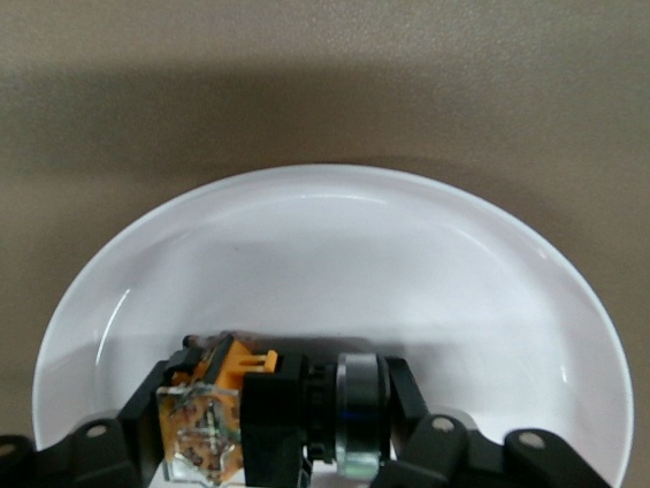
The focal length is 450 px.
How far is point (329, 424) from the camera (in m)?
0.126
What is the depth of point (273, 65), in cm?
12.6
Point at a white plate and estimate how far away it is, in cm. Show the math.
Position in the image: (395, 262)
Edge pixels: (64, 297), (616, 334)
Size in pixels = sqrt((616 - 64)**2 + (334 - 297)**2) = 553 px
Actual size ~ 15.8 cm
Depth = focal length * actual size / size in pixels = 450 * 15.8 / 553 = 12.9 cm
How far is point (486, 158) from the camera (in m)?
0.132
